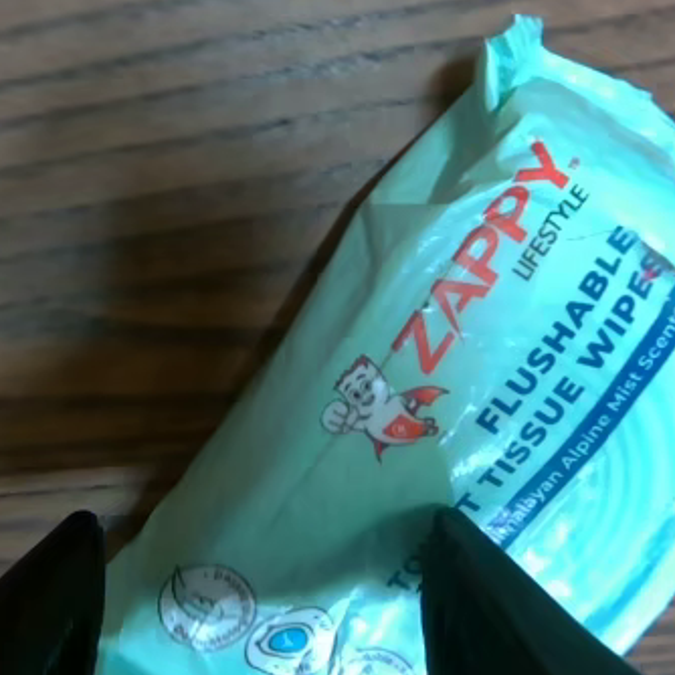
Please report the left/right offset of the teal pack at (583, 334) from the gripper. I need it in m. 0.045 m right
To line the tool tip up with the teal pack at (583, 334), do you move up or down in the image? Up
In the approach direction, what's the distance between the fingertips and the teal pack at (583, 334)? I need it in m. 0.007 m
